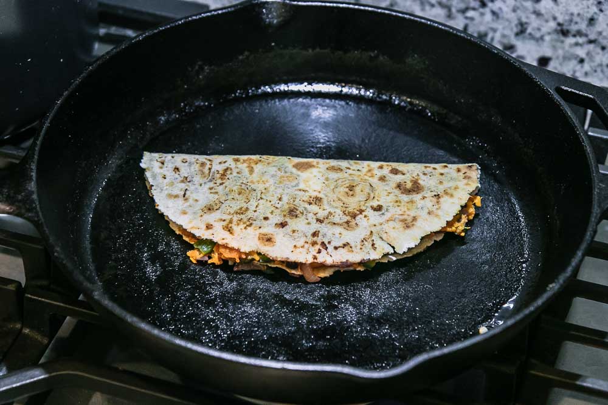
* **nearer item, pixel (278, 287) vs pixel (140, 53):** Pixel (278, 287).
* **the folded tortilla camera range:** 545 millimetres.
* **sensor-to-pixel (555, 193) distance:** 561 millimetres.
